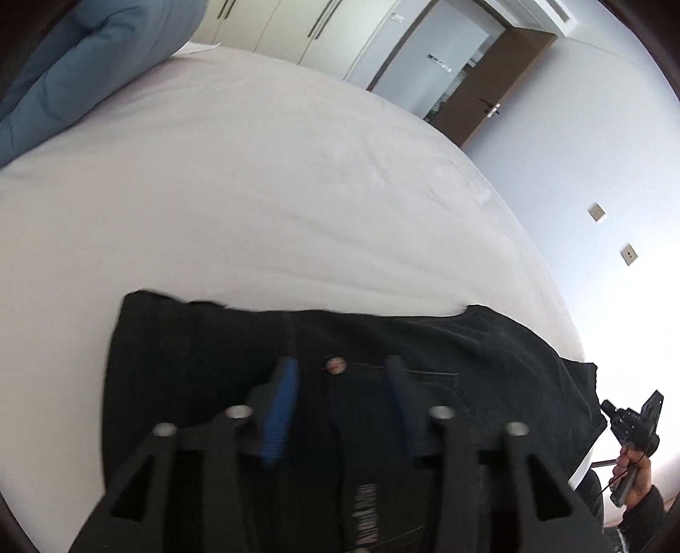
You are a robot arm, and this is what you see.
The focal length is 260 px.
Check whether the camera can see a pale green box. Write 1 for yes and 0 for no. 0
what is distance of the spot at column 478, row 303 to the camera About 12.8 inches
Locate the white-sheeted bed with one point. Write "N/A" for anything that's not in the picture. column 255, row 191
